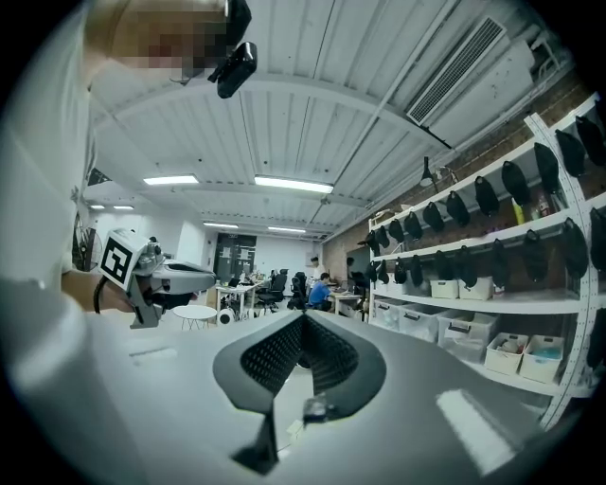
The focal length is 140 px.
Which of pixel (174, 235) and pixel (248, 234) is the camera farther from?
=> Pixel (248, 234).
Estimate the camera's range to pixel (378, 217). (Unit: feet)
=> About 5.6 feet.
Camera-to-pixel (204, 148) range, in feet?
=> About 5.5 feet.
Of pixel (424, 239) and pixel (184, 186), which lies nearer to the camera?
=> Pixel (424, 239).
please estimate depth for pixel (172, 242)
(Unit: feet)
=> About 10.9 feet.
